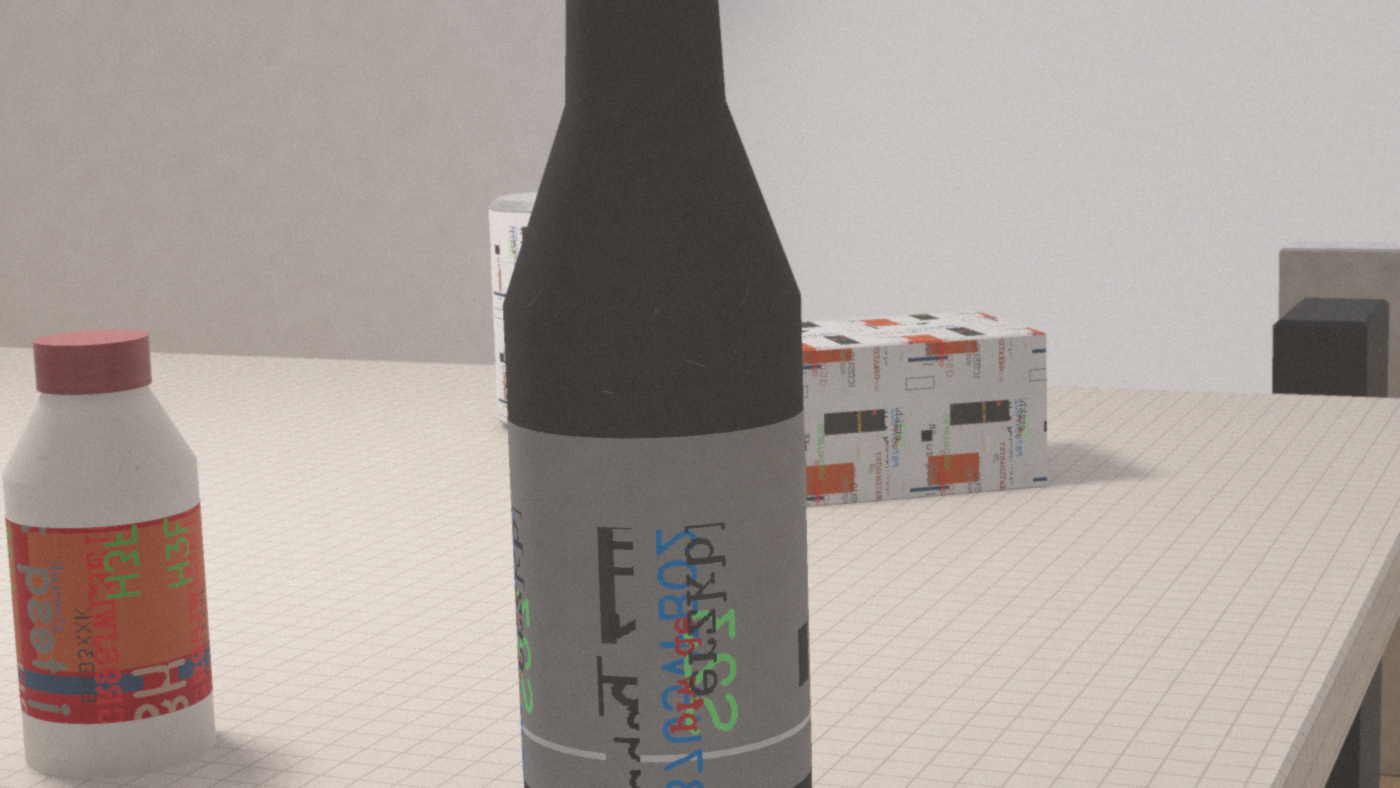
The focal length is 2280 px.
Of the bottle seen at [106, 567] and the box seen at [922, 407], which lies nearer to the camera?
Pretty sure it's the bottle.
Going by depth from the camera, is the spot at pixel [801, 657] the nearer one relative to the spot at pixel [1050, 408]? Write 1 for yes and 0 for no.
1
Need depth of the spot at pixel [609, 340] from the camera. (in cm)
About 43.1 cm from the camera.
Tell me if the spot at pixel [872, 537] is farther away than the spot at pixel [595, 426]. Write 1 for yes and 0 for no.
1
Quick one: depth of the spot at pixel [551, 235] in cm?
44.1 cm from the camera.
